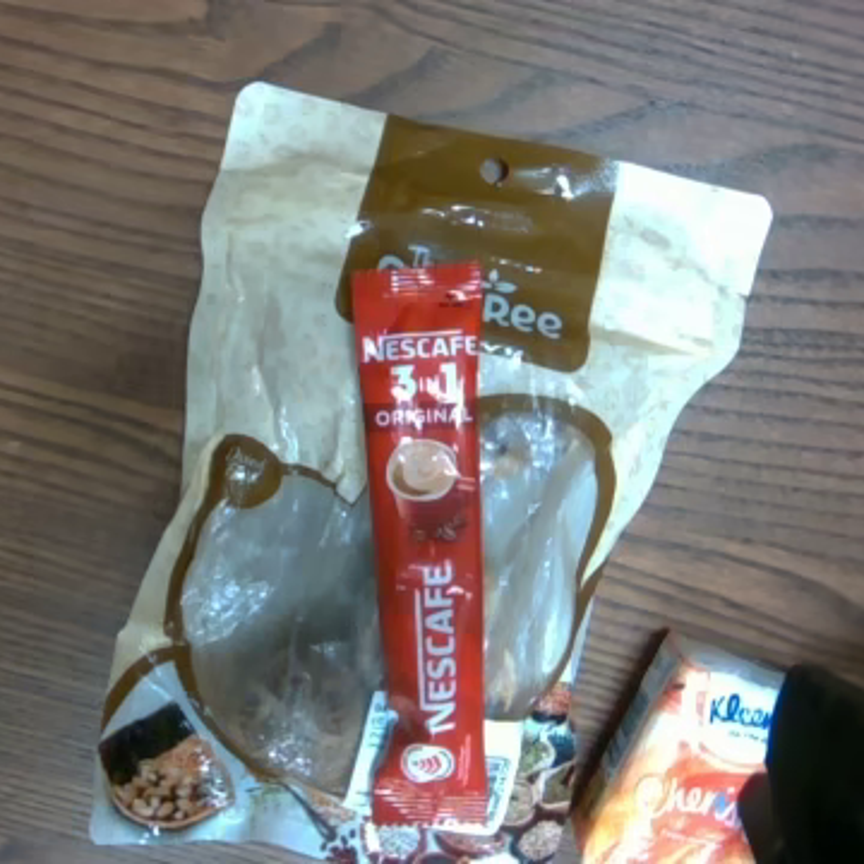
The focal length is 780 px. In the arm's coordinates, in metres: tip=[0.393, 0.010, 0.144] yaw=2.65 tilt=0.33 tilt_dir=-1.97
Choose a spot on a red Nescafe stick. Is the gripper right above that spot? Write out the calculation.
Red Nescafe stick: at (414, 303)
Where the gripper would land: (356, 498)
Offset right in the image ≈ 0.015 m
Offset up in the image ≈ 0.053 m
Image right, in the arm's axes = (cos(yaw), sin(yaw)) = (cos(2.65), sin(2.65)) = (-0.882, 0.472)
Image up, in the arm's axes = (-sin(yaw), cos(yaw)) = (-0.472, -0.882)
Move = offset right × image right + offset up × image up = 0.015 × (-0.882, 0.472) + 0.053 × (-0.472, -0.882) = (-0.038, -0.040) m
Goal = tip + move = (0.393, 0.010) + (-0.038, -0.040) = (0.355, -0.030) m
Length of the move = √((-0.038)² + (-0.040)²) = 0.055 m
Lined up (within 0.02 m)? 0.055 ≥ 0.02, so no
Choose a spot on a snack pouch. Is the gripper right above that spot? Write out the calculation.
Snack pouch: at (615, 248)
Where the gripper would land: (356, 498)
Offset right in the image ≈ 0.071 m
Offset up in the image ≈ 0.070 m
Image right, in the arm's axes = (cos(yaw), sin(yaw)) = (cos(2.65), sin(2.65)) = (-0.882, 0.472)
Image up, in the arm's axes = (-sin(yaw), cos(yaw)) = (-0.472, -0.882)
Move = offset right × image right + offset up × image up = 0.071 × (-0.882, 0.472) + 0.070 × (-0.472, -0.882) = (-0.096, -0.028) m
Goal = tip + move = (0.393, 0.010) + (-0.096, -0.028) = (0.297, -0.018) m
Length of the move = √((-0.096)² + (-0.028)²) = 0.100 m
Lined up (within 0.02 m)? 0.100 ≥ 0.02, so no
